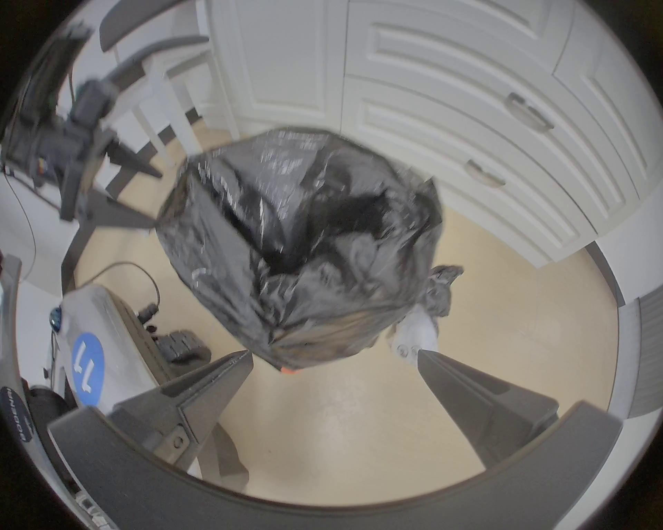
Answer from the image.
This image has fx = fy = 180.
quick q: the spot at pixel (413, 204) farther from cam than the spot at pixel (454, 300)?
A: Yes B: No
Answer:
B
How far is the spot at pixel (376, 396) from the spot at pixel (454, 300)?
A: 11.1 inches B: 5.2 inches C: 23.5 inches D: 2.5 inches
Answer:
A
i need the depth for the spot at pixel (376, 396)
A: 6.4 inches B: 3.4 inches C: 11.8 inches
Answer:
C
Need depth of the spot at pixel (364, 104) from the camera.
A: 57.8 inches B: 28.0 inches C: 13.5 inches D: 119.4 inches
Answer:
C
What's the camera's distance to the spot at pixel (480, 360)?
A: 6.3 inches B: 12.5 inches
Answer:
B
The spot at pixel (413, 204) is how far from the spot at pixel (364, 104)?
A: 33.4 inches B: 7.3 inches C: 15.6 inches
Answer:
C
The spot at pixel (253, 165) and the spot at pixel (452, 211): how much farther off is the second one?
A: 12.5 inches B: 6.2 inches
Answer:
A
